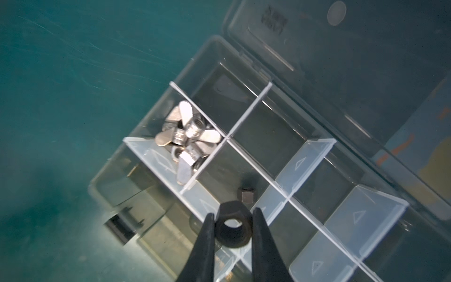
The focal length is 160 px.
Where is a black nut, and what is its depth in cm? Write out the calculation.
Pixel: (234, 237)
Edge pixels: (215, 223), (252, 224)
Size in the image = √((252 − 215)² + (224 − 223)²) = 37 px
Actual size ≈ 1.9 cm
Distance from the camera = focal length × actual size ÷ size in the image = 160 × 1.9 ÷ 37 = 8.2 cm
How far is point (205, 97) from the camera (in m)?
0.199
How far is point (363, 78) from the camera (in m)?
0.186
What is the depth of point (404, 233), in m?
0.176
